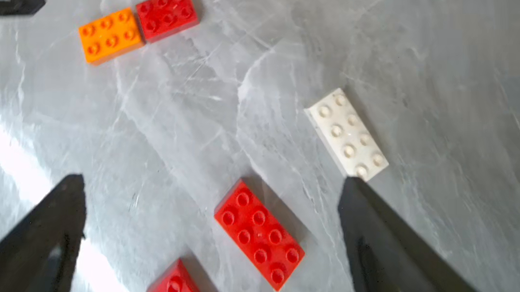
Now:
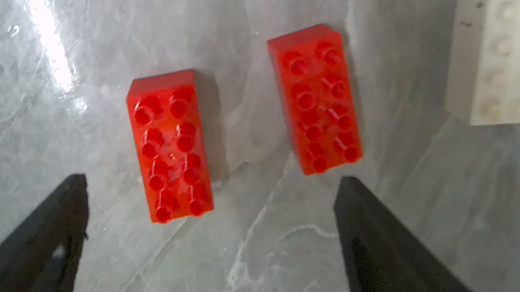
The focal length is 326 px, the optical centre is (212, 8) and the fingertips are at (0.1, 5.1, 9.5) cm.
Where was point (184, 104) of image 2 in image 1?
[177, 285]
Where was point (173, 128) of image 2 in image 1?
out of view
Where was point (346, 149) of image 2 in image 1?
[289, 256]
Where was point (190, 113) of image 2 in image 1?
[187, 291]
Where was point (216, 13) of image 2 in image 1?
[176, 211]
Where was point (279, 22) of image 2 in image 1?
[215, 193]
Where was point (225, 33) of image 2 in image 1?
[187, 220]
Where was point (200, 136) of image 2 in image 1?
out of view
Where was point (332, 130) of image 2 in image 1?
[275, 247]
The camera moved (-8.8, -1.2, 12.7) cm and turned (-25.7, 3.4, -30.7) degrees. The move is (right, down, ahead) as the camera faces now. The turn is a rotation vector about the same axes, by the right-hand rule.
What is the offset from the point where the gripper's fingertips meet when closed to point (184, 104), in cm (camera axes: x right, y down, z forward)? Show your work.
In image 1: (177, 285)
Lens distortion: small, but non-square pixels can throw off triangulation
Depth by eye ≈ 15.1 cm
Right of the camera ≈ -1.3 cm
Down from the camera ≈ 4.1 cm
From the fingertips = (right, down, depth) − fingertips = (-1.3, 4.1, 15.1) − (0.1, 5.1, 9.5) = (-1.4, -1.0, 5.6) cm
If I closed now, would that point be between the fingertips? no
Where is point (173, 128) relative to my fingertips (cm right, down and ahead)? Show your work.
In image 1: out of view, so can't triangulate
Depth by eye ≈ 15.4 cm
Right of the camera ≈ -1.9 cm
Down from the camera ≈ 5.3 cm
From the fingertips = (right, down, depth) − fingertips = (-1.9, 5.3, 15.4) − (0.1, 5.1, 9.5) = (-2.0, 0.2, 5.9) cm
If I closed now, would that point be between the fingertips? no
